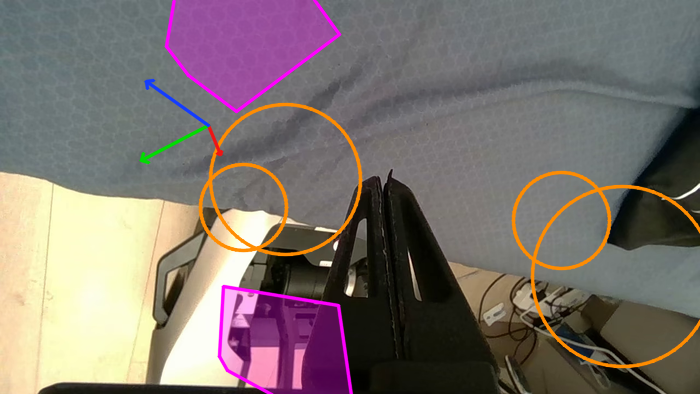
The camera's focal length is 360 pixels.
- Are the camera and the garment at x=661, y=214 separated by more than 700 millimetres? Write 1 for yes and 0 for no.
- 0
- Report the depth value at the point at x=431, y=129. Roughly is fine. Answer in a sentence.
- In this image, the depth of the point at x=431, y=129 is roughly 217 millimetres.
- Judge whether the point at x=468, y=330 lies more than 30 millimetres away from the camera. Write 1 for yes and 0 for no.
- 1
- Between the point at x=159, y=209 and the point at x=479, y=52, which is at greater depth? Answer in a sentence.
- Of the point at x=159, y=209 and the point at x=479, y=52, the one sitting further away is the point at x=159, y=209.
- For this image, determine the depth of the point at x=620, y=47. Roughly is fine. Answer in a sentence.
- Looking through the camera, the point at x=620, y=47 is about 228 millimetres away.
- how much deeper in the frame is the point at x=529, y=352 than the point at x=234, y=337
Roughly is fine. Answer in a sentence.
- Behind the point at x=234, y=337, at a greater camera distance, sits the point at x=529, y=352, by 645 millimetres.
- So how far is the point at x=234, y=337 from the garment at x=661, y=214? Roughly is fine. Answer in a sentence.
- The real-world distance between the point at x=234, y=337 and the garment at x=661, y=214 is approximately 712 millimetres.
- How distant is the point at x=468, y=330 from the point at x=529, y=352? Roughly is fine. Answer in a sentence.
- The point at x=529, y=352 and the point at x=468, y=330 sit about 1554 millimetres from each other.
